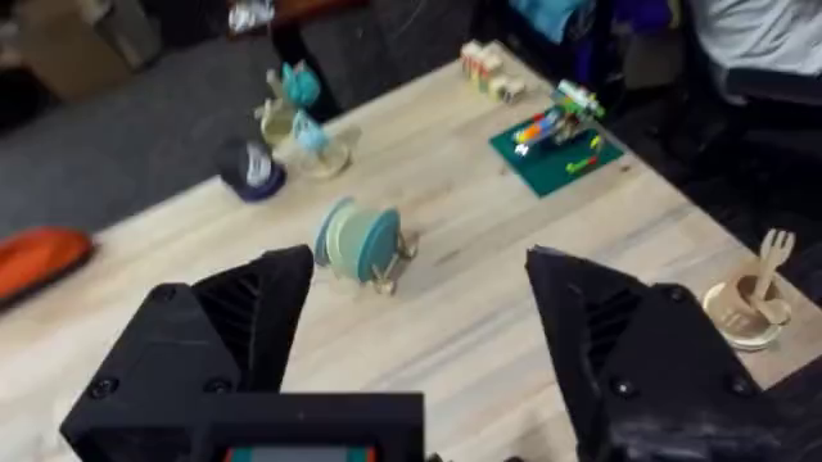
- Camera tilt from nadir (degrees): 38°
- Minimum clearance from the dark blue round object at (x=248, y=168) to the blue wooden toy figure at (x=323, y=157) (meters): 0.03 metres
